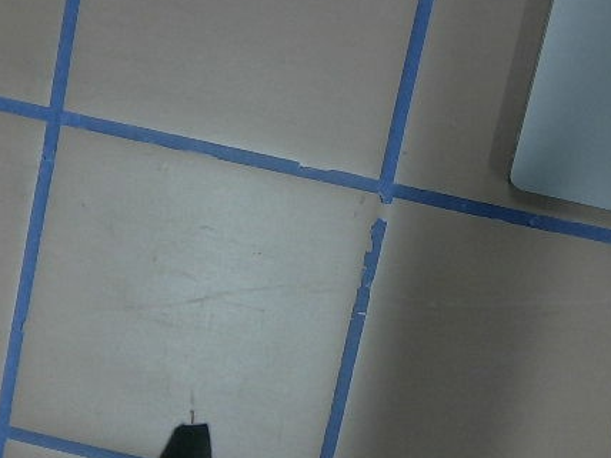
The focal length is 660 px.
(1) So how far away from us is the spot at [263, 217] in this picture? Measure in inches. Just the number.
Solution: 18.7
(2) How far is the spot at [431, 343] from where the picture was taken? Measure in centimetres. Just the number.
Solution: 47.3
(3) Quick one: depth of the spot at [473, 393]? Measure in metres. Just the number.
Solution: 0.475
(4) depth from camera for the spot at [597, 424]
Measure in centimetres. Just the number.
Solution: 46.7
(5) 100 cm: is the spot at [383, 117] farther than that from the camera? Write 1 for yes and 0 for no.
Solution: 0
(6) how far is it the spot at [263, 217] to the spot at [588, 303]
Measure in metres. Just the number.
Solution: 0.238
